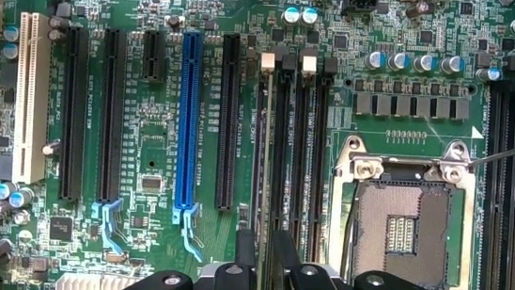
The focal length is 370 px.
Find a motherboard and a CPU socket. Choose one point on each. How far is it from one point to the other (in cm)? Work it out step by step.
Motherboard: pixel (162, 156), depth: about 19.9 cm
CPU socket: pixel (402, 226), depth: about 19.6 cm
Offset in the image plane: about 13.4 cm
Depth offset = 19.9 - 19.6 = 0.3 cm
Distance = sqrt(offset in the image plane^2 + depth offset^2) = sqrt(13.4^2 + 0.3^2) = 13.4 cm
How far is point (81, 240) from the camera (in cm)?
19.9
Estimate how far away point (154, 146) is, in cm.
19.9
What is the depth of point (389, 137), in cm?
19.7
